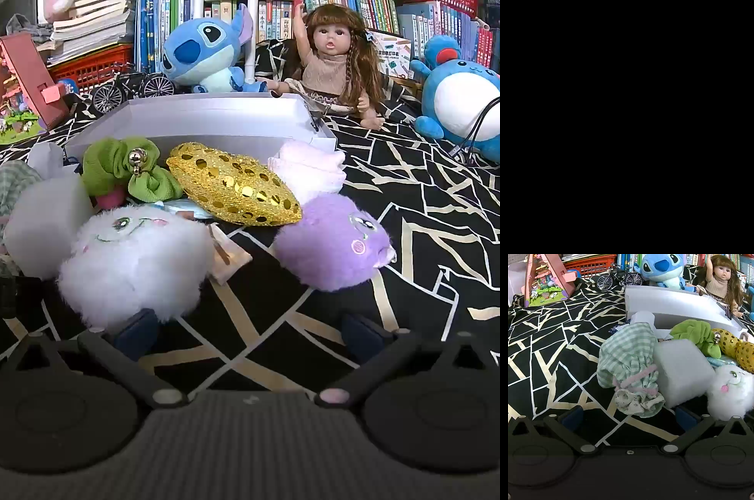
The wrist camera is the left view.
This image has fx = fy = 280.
depth from camera for the green scrunchie at 125,169
1) 66.2 centimeters
2) 35.8 centimeters
3) 19.4 centimeters
3
depth from camera for point 453,191
1) 44.5 centimeters
2) 71.8 centimeters
3) 27.6 centimeters
3
depth from camera for the gold sequinned pouch at 236,189
1) 14.7 centimeters
2) 27.0 centimeters
1
depth from camera for the purple fluffy toy at 332,242
1) 15.3 centimeters
2) 3.3 centimeters
3) 33.3 centimeters
4) 7.1 centimeters
1
depth from camera for the white box at 216,114
1) 40.1 centimeters
2) 60.0 centimeters
1
